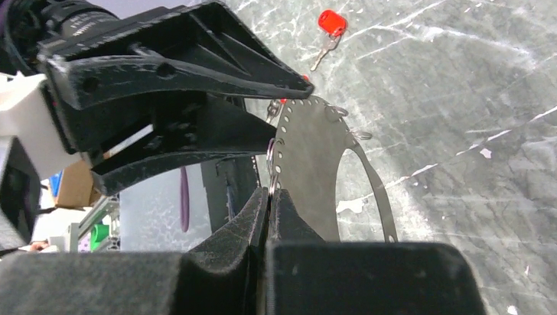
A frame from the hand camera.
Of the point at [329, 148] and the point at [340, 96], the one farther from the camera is the point at [340, 96].
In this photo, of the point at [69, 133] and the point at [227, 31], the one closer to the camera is the point at [69, 133].
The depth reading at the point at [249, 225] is ten centimetres.
